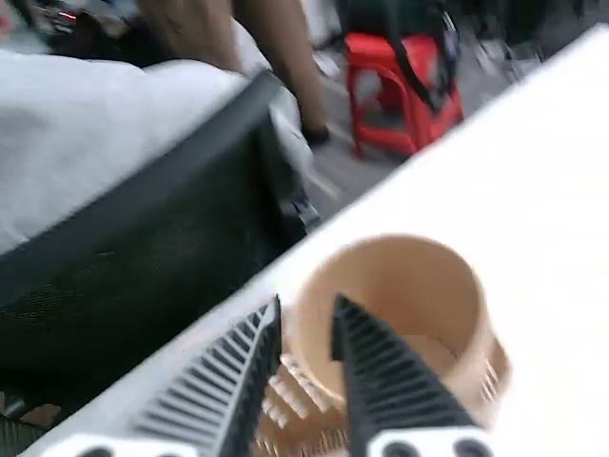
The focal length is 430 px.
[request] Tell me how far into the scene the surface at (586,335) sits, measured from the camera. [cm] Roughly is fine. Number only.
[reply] 32
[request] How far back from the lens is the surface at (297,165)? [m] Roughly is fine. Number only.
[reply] 0.53
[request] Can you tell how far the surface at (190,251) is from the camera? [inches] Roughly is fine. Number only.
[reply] 18
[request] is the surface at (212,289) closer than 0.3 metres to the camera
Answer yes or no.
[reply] No
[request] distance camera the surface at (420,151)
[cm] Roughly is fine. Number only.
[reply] 132
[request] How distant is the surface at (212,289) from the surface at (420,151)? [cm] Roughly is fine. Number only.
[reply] 97
